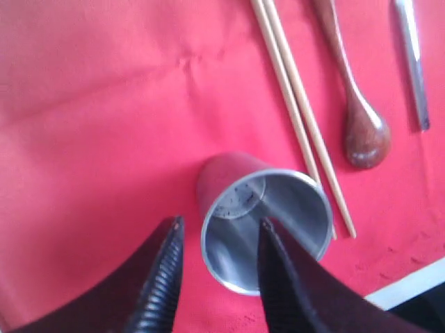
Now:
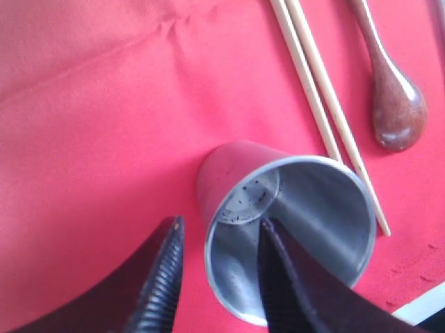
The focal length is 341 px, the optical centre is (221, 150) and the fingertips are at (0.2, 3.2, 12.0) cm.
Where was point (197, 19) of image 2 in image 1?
[207, 58]
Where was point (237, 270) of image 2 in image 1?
[224, 252]
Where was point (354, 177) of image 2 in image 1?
[320, 190]
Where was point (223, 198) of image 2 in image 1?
[217, 197]
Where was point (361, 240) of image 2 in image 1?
[322, 236]
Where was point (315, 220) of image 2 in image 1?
[290, 219]
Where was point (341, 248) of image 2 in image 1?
[307, 241]
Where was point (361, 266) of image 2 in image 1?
[319, 255]
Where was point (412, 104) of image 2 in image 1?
[378, 132]
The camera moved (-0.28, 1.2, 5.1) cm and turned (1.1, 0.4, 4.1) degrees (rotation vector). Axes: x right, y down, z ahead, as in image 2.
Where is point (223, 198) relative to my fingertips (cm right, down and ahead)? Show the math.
In image 1: (217, 197)
Lens distortion: small
Without the rotation = (217, 197) rotated by (-1.1, -0.4, -4.1) degrees = (218, 204)
Parallax in y = 204 − 198 = 6 px, too small to triangulate
Depth ≈ 13.5 cm
Right of the camera = (x − centre x) × depth ÷ focal length = (223 − 221) × 13.5 ÷ 341 = 0.1 cm
Down from the camera = (y − centre y) × depth ÷ focal length = (198 − 150) × 13.5 ÷ 341 = 1.9 cm
Offset = (right, down, depth) − fingertips = (0.1, 1.9, 13.5) − (0.2, 3.2, 12.0) = (-0.1, -1.3, 1.5) cm
Is that point where the fingertips would close? no
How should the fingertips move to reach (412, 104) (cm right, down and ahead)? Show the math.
In image 1: (378, 132)
Lens distortion: small
Without the rotation = (378, 132) rotated by (-1.1, -0.4, -4.1) degrees = (374, 128)
Parallax in x = 374 − 412 = -38 px
Pixels from centre = 374 − 221 = 153 px
Depth = (focal length × move right − pixels from centre × move ahead) ÷ parallax = (341 × (-0.28) − 153 × 5.1) ÷ (-38) = (-95.48 − 780.3) ÷ (-38) = -875.78 ÷ (-38) = 23.0 cm
Right of the camera = (x − centre x) × depth ÷ focal length = (412 − 221) × 23.0 ÷ 341 = 12.9 cm
Down from the camera = (y − centre y) × depth ÷ focal length = (104 − 150) × 23.0 ÷ 341 = -3.1 cm
Offset = (right, down, depth) − fingertips = (12.9, -3.1, 23.0) − (0.2, 3.2, 12.0) = (12.7, -6.3, 11.0) cm
Is that point where the fingertips would close? no
